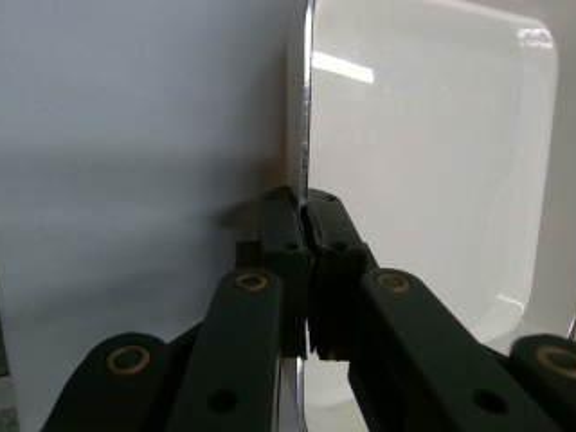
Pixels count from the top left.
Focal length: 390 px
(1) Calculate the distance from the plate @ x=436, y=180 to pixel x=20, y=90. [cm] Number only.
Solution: 14.8
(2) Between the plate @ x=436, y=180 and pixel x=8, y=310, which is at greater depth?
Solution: plate @ x=436, y=180
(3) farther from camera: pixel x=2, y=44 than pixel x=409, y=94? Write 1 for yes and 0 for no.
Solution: 0
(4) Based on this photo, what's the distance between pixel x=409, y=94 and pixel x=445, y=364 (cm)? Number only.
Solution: 10.7
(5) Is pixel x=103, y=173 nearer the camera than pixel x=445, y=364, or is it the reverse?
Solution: pixel x=445, y=364
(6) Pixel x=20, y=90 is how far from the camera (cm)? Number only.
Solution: 8.5
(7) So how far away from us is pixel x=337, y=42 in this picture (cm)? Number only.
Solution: 11.2
